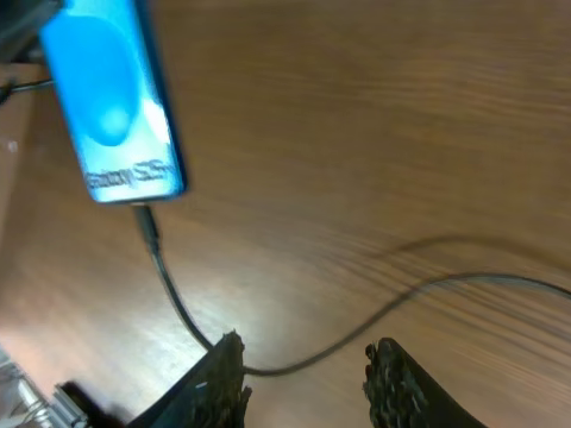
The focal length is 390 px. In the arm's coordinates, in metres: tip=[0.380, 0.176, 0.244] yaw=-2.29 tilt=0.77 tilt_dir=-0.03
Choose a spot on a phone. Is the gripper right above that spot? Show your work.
Phone: at (96, 36)
Spot straight below the gripper: (477, 295)
Error right in the picture: about -0.108 m
Error up in the picture: about 0.119 m
Picture right, in the arm's axes = (cos(yaw), sin(yaw)) = (cos(-2.29), sin(-2.29)) = (-0.659, -0.752)
Picture up, in the arm's axes = (-sin(yaw), cos(yaw)) = (0.752, -0.659)
Move = error right * picture right + error up * picture up = -0.108 * (-0.659, -0.752) + 0.119 * (0.752, -0.659) = (0.161, 0.003) m
Target = tip + move = (0.380, 0.176) + (0.161, 0.003) = (0.541, 0.179) m
Distance to move = sqrt(0.161^2 + 0.003^2) = 0.161 m
Lined up (within 0.02 m)? 0.161 >= 0.02, so no
